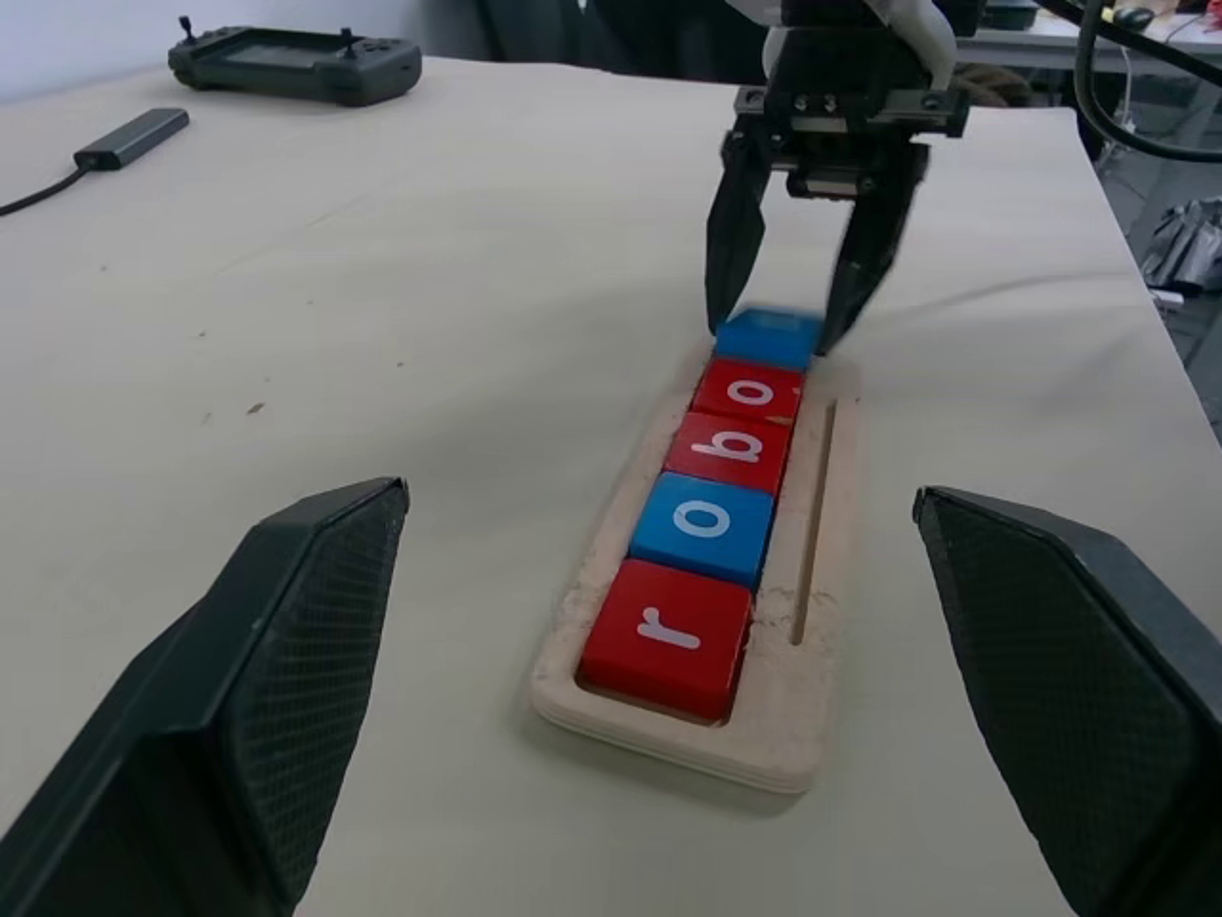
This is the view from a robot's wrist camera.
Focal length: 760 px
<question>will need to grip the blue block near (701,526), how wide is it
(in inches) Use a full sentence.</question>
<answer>The blue block near (701,526) has a width of 1.2 inches.</answer>
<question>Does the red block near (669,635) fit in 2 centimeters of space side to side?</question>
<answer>nope</answer>
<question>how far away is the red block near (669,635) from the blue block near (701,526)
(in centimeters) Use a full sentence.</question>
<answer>distance from the blue block near (701,526) to the red block near (669,635) is roughly 3.6 centimeters</answer>
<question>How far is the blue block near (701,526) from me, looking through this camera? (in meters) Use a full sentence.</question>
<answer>The distance between the lens and the blue block near (701,526) is 0.185 meters.</answer>
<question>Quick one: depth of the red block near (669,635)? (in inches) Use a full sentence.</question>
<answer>The red block near (669,635) is at a depth of 6.2 inches.</answer>
